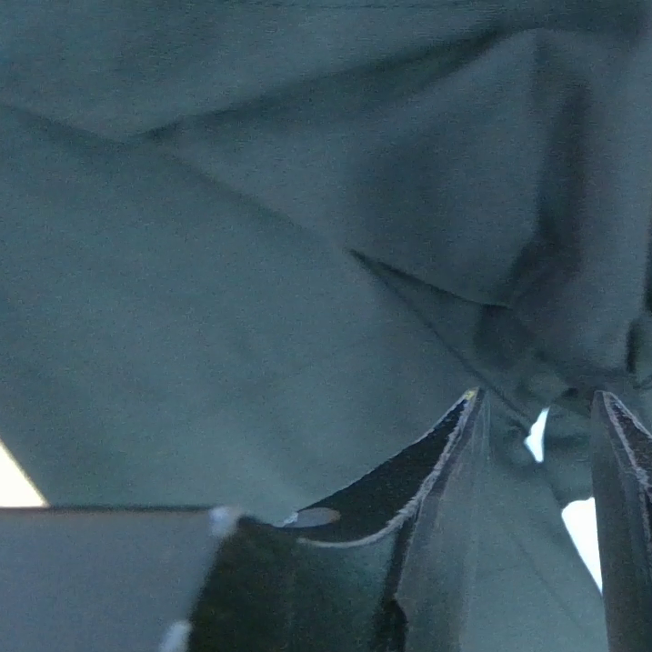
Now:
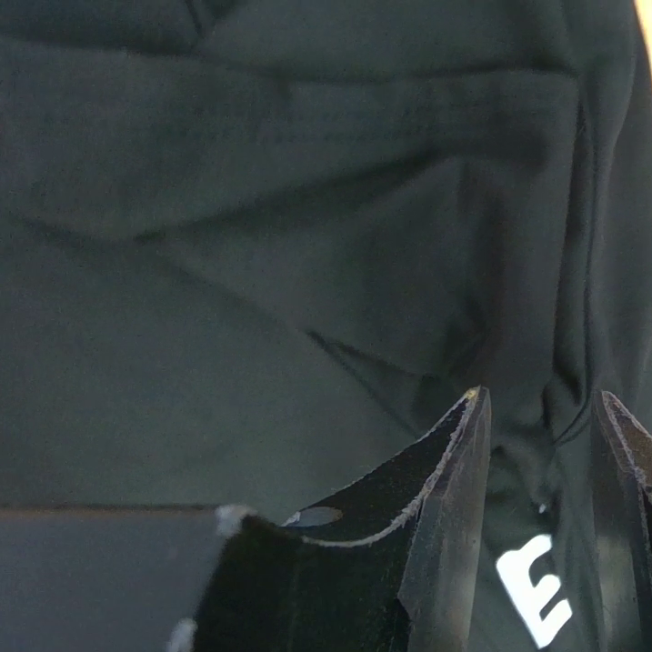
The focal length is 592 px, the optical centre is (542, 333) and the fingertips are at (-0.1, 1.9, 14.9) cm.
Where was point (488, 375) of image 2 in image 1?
[562, 307]
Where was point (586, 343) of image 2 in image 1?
out of view
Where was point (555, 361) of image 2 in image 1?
[646, 290]
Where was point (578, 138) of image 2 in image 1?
out of view
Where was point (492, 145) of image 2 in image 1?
[577, 14]
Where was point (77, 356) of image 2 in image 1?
[95, 274]
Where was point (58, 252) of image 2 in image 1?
[59, 151]
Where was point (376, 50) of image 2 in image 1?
out of view
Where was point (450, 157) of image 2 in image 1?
[525, 29]
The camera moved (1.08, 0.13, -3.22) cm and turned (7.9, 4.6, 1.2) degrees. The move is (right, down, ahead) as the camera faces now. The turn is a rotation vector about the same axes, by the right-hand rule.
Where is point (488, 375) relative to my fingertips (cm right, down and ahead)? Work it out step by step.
Same point in image 1: (562, 307)
Lens distortion: small
Without the rotation = (562, 307) rotated by (-7.9, -4.6, -1.2) degrees = (515, 389)
Shift in x = 515 - 488 = 27 px
Pixels from centre = 515 - 542 = -27 px
Depth = (focal length * move right - pixels from centre * move ahead) / shift = (592 * 1.08 - (-27) * (-3.22)) / 27 = (639.36 - 86.94) / 27 = 552.42 / 27 = 20.5 cm
Right of the camera = (x - centre x) * depth / focal length = (488 - 542) * 20.5 / 592 = -1.9 cm
Down from the camera = (y - centre y) * depth / focal length = (375 - 333) * 20.5 / 592 = 1.5 cm
Offset = (right, down, depth) - fingertips = (-1.9, 1.5, 20.5) - (-0.1, 1.9, 14.9) = (-1.8, -0.4, 5.6) cm
Would the fingertips close on that exact spot? no
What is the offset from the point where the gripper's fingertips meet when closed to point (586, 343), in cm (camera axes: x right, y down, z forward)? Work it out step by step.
Same point in image 1: out of view, so can't triangulate
Estimated depth ~ 21.6 cm
Right of the camera = (x - centre x) * depth / focal length = (586 - 542) * 21.6 / 592 = 1.6 cm
Down from the camera = (y - centre y) * depth / focal length = (343 - 333) * 21.6 / 592 = 0.4 cm
Offset = (right, down, depth) - fingertips = (1.6, 0.4, 21.6) - (-0.1, 1.9, 14.9) = (1.7, -1.5, 6.7) cm
Would the fingertips close on that exact spot? no
